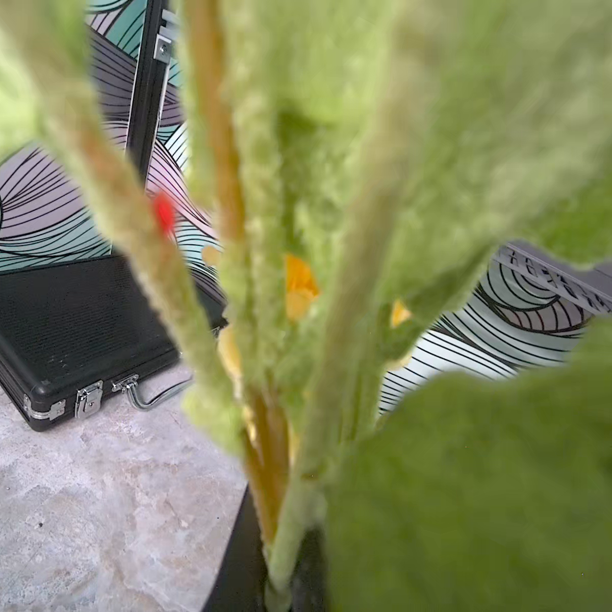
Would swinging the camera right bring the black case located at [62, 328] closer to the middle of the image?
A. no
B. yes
A
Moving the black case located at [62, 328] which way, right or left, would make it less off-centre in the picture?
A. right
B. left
A
